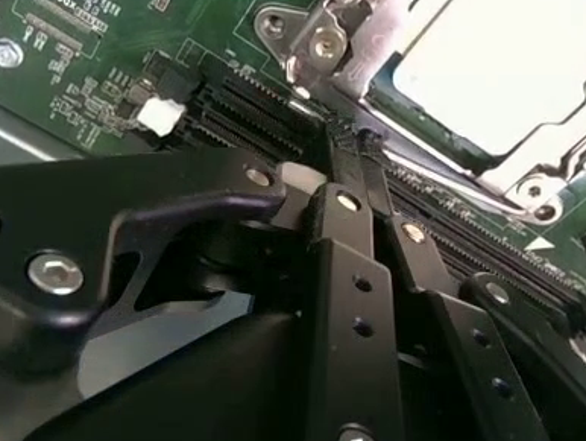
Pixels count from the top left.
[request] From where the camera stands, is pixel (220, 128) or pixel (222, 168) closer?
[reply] Pixel (222, 168).
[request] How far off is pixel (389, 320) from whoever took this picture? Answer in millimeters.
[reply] 88 mm.
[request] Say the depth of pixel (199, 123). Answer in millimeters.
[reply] 156 mm.
